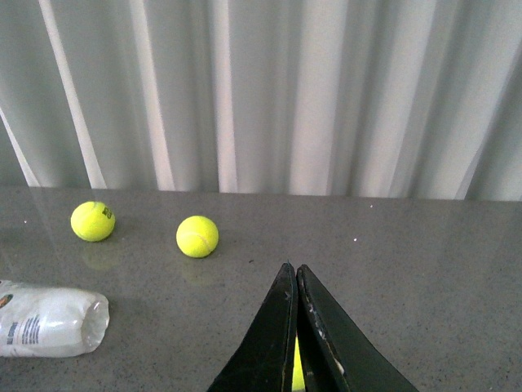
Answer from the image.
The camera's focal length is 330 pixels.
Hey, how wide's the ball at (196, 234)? 6.6 centimeters
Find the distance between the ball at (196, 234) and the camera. 50.9 centimeters
